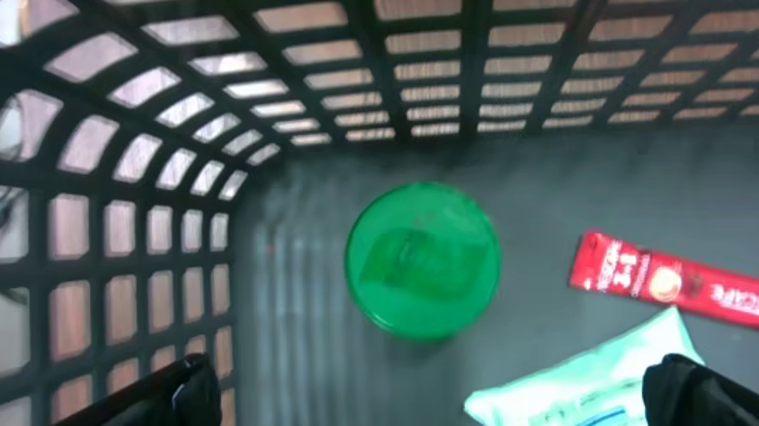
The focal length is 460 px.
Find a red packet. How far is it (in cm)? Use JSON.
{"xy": [624, 270], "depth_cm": 25.7}
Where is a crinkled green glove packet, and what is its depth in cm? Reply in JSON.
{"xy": [561, 418], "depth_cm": 23.9}
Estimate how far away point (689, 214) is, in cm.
26.5
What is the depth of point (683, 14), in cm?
15.2
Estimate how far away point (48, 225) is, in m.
0.15
